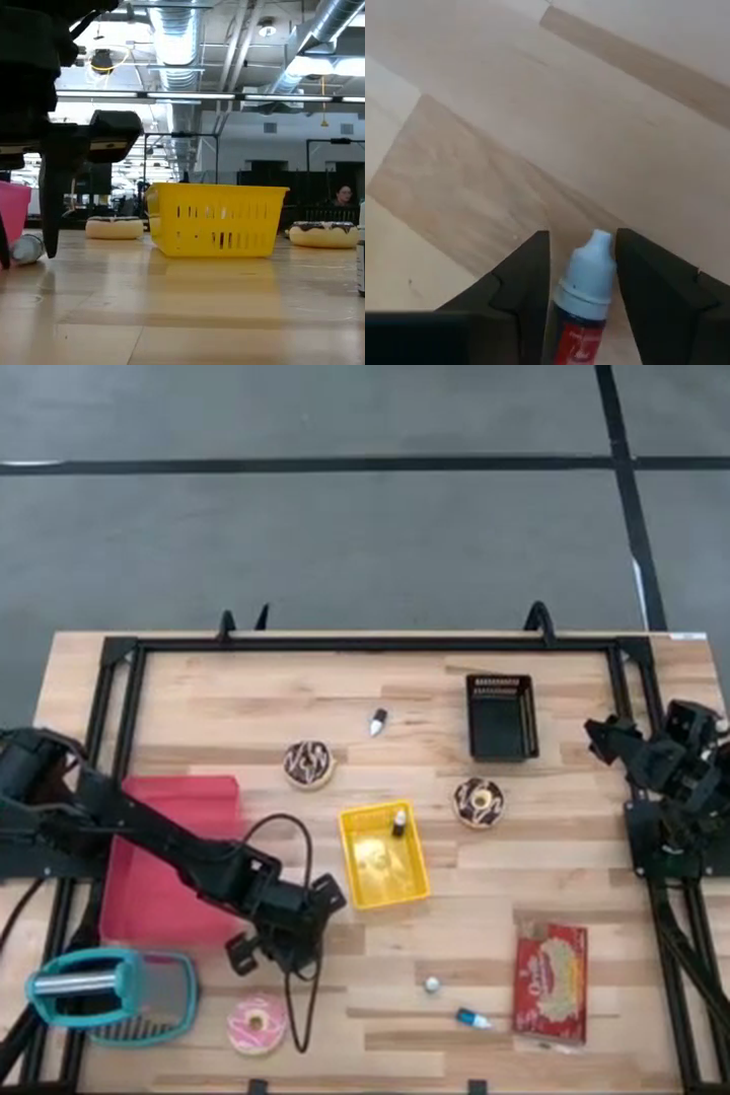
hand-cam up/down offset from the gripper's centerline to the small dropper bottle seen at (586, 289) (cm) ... 0.7 down
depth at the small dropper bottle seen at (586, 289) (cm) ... 9.7
